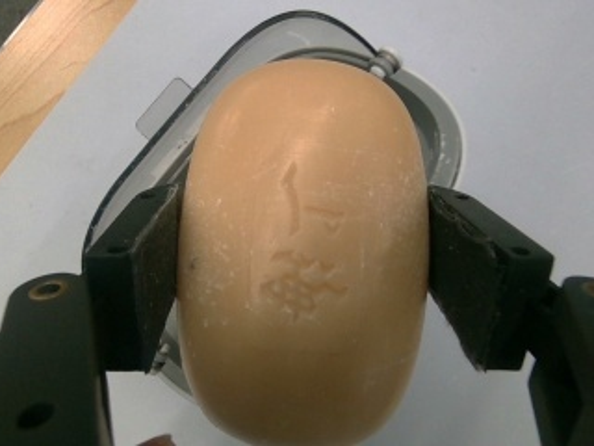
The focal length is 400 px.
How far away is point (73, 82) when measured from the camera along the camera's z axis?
191mm

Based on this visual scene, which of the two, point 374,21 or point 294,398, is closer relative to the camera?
point 294,398

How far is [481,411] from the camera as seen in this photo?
165mm

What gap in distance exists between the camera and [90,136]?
186 mm

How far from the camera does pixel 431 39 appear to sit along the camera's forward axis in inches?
7.61

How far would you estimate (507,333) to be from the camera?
3.07 inches

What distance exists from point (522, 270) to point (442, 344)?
0.107 m

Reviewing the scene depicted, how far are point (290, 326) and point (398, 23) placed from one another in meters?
0.170

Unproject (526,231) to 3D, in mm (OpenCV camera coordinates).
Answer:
(98, 4, 177)

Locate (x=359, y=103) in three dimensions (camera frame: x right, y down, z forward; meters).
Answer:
(0.014, -0.028, 0.094)

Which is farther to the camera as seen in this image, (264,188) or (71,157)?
(71,157)

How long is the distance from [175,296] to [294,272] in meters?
0.032

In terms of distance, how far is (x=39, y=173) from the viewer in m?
0.183

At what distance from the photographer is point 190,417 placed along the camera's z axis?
6.48 inches

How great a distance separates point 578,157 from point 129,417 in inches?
8.81

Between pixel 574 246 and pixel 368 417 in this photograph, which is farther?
pixel 574 246

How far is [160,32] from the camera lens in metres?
0.195

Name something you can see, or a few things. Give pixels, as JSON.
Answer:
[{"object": "clear soap dish", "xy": [439, 131]}]
